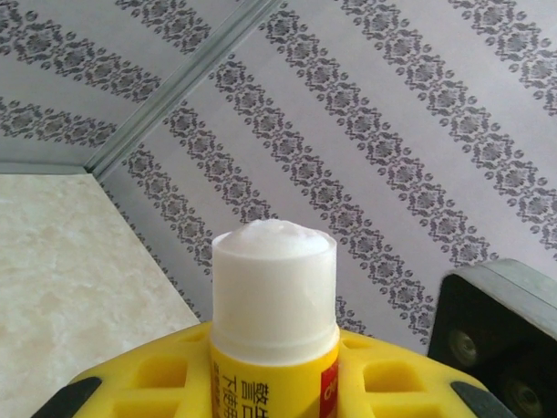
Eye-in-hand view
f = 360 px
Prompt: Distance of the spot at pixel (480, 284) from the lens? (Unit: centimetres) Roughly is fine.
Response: 10

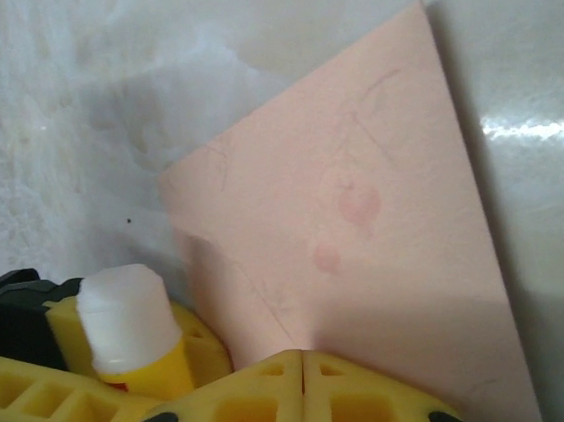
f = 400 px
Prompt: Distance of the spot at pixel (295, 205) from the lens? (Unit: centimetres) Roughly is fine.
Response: 9

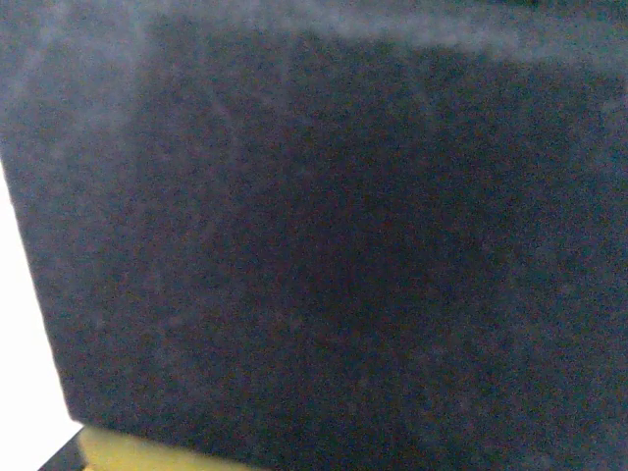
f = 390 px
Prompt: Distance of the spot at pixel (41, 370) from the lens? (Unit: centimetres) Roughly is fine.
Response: 24

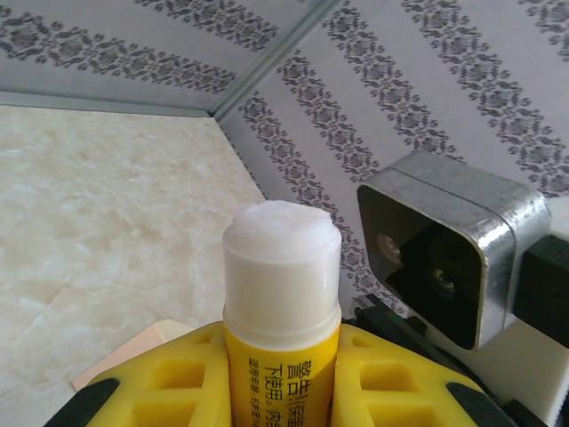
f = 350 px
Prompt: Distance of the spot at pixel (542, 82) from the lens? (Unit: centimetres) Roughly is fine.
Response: 58

